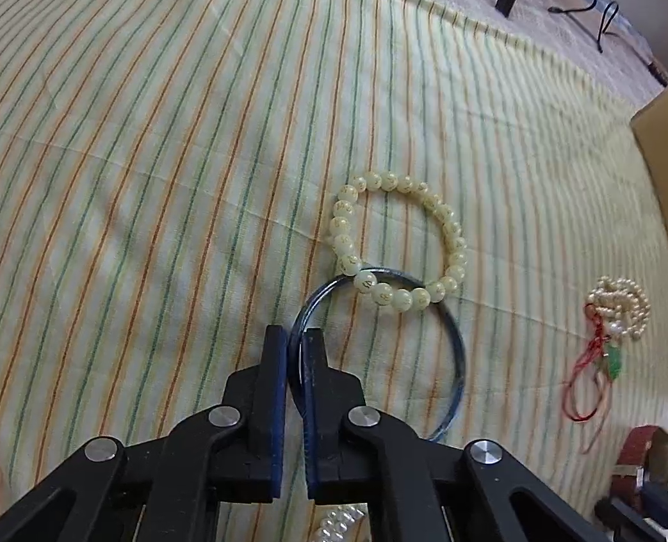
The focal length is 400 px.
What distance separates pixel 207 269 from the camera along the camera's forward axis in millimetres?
125

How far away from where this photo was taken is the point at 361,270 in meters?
0.141

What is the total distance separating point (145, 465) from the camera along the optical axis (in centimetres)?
6.2

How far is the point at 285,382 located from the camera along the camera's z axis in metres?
0.091

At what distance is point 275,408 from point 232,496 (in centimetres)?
2.2

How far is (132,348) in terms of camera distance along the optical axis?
0.110m

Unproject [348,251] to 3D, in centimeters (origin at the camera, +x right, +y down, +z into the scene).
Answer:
(0.5, -0.7, 14.1)

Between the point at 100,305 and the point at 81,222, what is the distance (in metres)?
0.030

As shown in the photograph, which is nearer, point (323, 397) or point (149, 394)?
point (323, 397)

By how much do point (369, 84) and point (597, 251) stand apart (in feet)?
0.521

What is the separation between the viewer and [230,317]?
4.86 inches

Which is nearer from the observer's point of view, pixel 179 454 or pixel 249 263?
pixel 179 454

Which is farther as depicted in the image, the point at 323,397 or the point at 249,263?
the point at 249,263

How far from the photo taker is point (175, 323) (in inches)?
4.61

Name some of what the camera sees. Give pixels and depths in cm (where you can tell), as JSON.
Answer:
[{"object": "blue bangle", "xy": [455, 347]}, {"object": "striped cloth", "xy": [66, 154], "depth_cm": 11.7}, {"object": "cream bead bracelet", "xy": [444, 225]}]

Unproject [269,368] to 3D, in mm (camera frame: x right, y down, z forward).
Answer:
(-15, 24, 94)

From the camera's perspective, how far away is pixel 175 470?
57 millimetres

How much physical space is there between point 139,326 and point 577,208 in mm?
226
